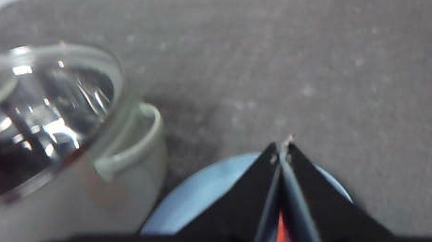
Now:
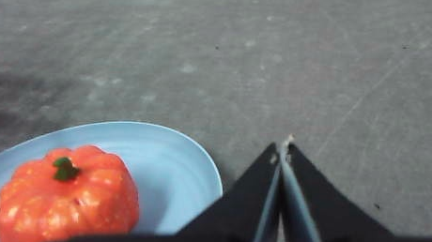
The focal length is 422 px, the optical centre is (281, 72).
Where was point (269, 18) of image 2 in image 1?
[374, 30]
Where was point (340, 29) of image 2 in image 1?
out of view
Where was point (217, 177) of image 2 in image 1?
hidden
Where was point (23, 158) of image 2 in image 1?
[202, 184]
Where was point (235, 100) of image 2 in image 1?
[354, 126]
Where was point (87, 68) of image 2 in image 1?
[225, 90]
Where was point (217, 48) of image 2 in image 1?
[330, 67]
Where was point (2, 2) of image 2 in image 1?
[138, 17]
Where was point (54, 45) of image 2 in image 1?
[193, 65]
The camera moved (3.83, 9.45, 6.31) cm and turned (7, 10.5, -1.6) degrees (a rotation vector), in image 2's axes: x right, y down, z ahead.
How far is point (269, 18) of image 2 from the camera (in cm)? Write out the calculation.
Match in image 1: (374, 30)
Lens distortion: small
Without the rotation = (374, 30) rotated by (-7, -10.5, 1.6) degrees = (295, 84)
Parallax in y = 84 - 18 = 66 px
Pixels from centre = 84 - 72 = 12 px
Depth = (focal length × move down - pixels from centre × move ahead) / parallax = (422 × 9.45 - 12 × 6.31) / 66 = (3987.9 - 75.72) / 66 = 3912.18 / 66 = 59.3 cm
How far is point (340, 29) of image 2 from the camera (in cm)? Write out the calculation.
Match in image 1: out of view, so can't triangulate
Depth ≈ 54.6 cm
